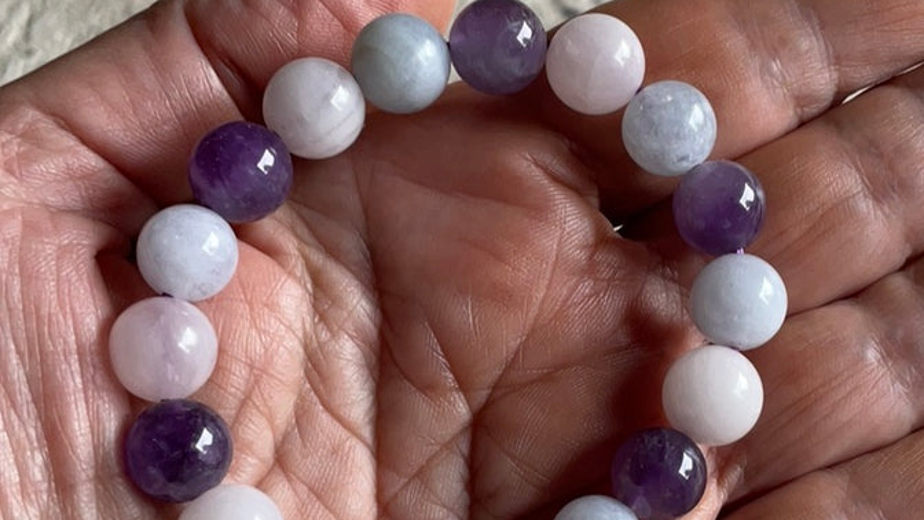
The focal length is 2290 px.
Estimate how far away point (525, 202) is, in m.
0.23
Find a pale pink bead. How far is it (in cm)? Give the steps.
Position in the image: (162, 348)
Edges: (107, 347), (217, 350)
Apparent size = sqrt((217 - 107)**2 + (350 - 347)**2) = 110 px
Physical size ~ 1.0 cm
Depth = focal length * physical size / apparent size = 2290 * 1.0 / 110 = 20.8 cm
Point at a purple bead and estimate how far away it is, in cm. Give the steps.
Position in the image: (178, 450)
Edges: (125, 471), (227, 429)
Apparent size = sqrt((227 - 125)**2 + (471 - 429)**2) = 110 px
Physical size ~ 1.0 cm
Depth = focal length * physical size / apparent size = 2290 * 1.0 / 110 = 20.8 cm
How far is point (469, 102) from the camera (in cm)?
23.4
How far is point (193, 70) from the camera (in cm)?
22.5
